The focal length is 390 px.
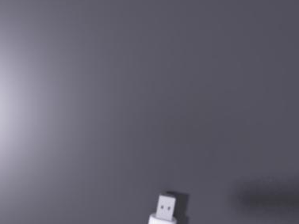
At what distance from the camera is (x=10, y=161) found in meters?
0.21

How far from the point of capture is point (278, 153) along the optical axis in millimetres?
201

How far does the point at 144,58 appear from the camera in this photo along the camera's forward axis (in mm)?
205

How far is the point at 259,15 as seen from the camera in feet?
0.66

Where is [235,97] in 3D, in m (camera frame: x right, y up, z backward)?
(0.045, 0.008, -0.202)

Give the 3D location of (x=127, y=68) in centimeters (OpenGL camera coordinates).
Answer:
(-1.2, 2.3, -20.6)

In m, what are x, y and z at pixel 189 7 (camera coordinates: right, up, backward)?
(0.021, 0.055, -0.203)

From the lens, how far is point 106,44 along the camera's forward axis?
0.678 feet

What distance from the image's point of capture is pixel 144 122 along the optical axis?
206 millimetres

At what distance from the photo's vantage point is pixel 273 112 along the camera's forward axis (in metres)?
0.20

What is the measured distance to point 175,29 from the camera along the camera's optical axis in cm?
20.4

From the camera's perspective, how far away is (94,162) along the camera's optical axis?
20.9 centimetres
